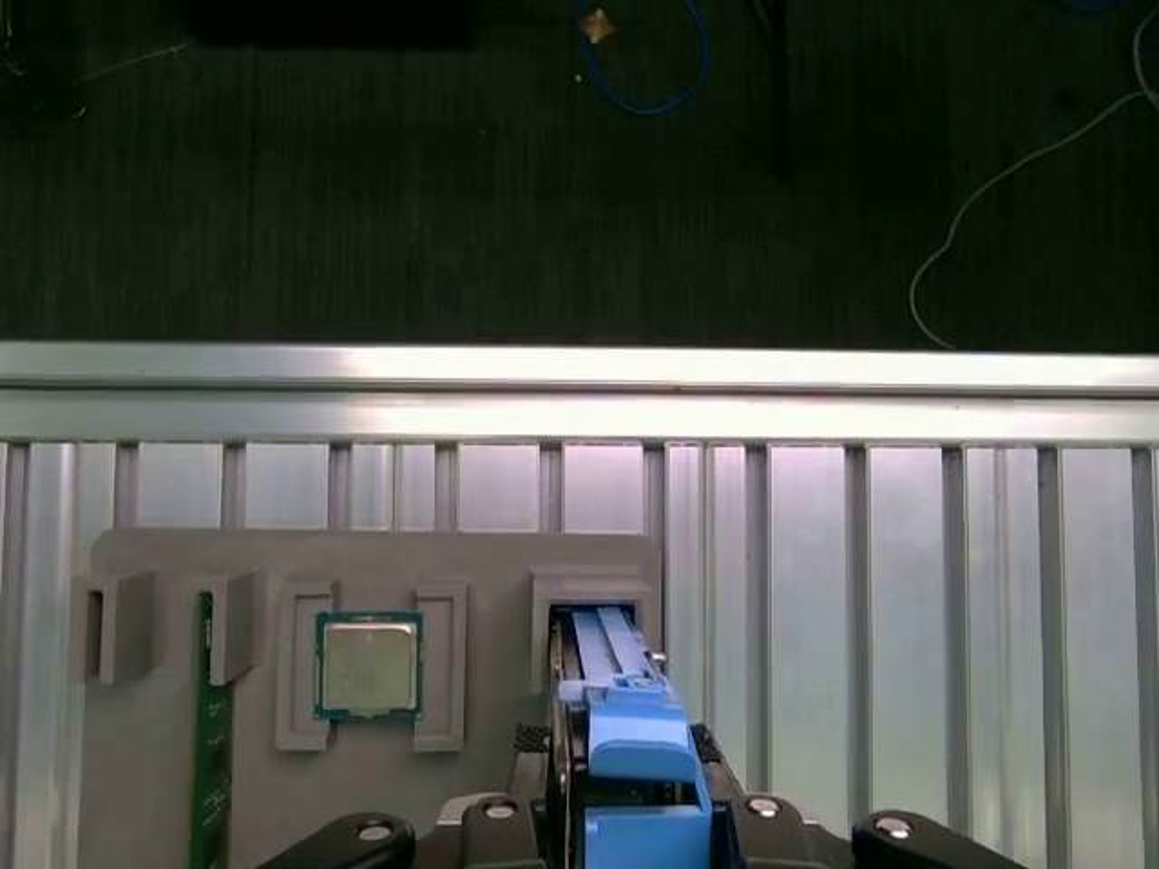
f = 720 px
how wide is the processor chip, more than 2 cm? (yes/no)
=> yes
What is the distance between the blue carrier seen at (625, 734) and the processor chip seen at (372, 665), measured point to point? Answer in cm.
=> 15.4 cm
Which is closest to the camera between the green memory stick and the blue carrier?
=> the blue carrier
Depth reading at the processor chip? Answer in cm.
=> 24.7 cm
